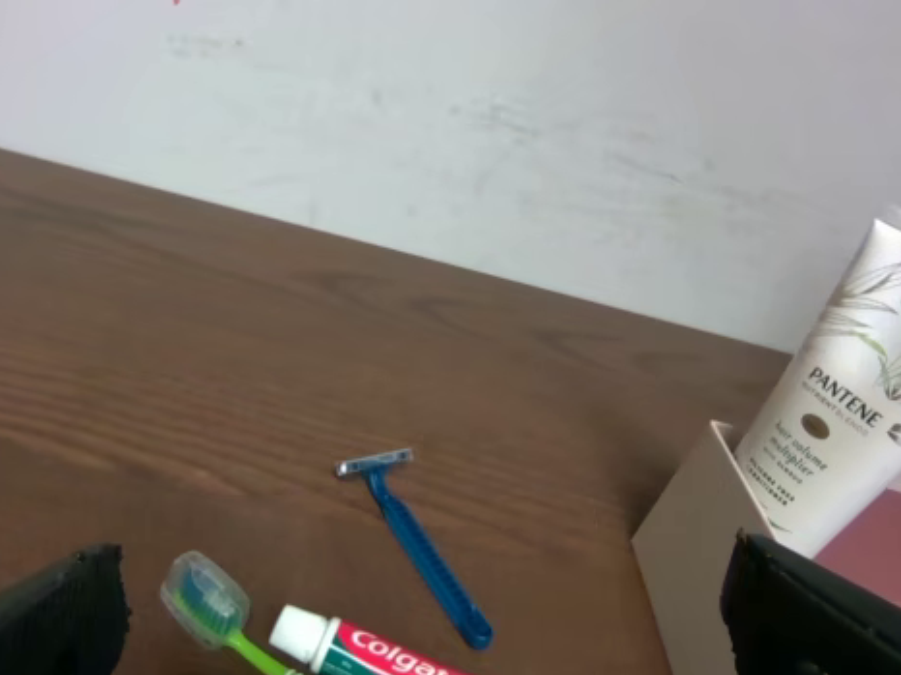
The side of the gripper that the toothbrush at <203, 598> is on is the left.
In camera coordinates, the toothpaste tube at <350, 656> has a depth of twenty-four centimetres.
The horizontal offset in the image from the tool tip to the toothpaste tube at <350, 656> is two centimetres to the left.
